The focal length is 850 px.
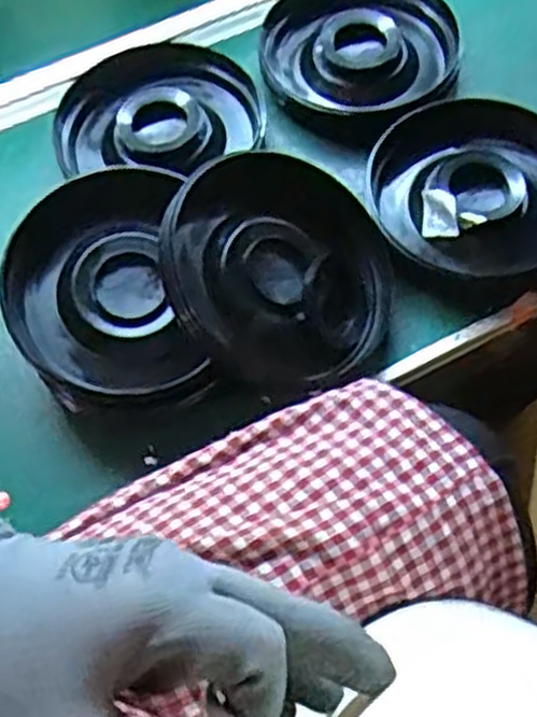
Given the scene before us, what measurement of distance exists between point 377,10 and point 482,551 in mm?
430

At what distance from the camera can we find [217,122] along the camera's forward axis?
677 millimetres

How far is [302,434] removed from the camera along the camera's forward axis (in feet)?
1.570

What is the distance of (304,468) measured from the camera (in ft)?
1.500

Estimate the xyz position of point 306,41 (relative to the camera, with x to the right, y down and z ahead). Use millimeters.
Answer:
(30, -254, 674)

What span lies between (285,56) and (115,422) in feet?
1.104

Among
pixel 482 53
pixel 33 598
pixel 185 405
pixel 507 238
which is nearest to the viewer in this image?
pixel 33 598

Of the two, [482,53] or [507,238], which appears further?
[482,53]

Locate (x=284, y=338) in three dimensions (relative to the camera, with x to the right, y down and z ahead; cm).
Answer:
(1.0, -1.3, 53.3)

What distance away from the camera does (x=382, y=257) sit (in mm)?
557

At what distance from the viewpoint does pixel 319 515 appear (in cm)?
43.4

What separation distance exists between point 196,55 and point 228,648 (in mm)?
507

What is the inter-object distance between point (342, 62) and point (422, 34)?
65 mm

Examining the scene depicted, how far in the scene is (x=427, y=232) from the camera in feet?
1.942

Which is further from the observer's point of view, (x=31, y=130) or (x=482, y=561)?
(x=31, y=130)

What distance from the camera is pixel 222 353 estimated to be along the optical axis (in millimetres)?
525

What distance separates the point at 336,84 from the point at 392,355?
0.818 ft

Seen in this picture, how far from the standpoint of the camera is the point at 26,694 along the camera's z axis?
25.4cm

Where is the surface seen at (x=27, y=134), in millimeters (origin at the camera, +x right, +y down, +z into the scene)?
(-187, -174, 659)

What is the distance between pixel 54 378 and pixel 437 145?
326mm

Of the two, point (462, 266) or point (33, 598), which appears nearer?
point (33, 598)

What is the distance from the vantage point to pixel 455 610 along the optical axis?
40.4 centimetres

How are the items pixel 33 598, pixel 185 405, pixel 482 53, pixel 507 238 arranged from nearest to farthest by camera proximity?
pixel 33 598, pixel 185 405, pixel 507 238, pixel 482 53
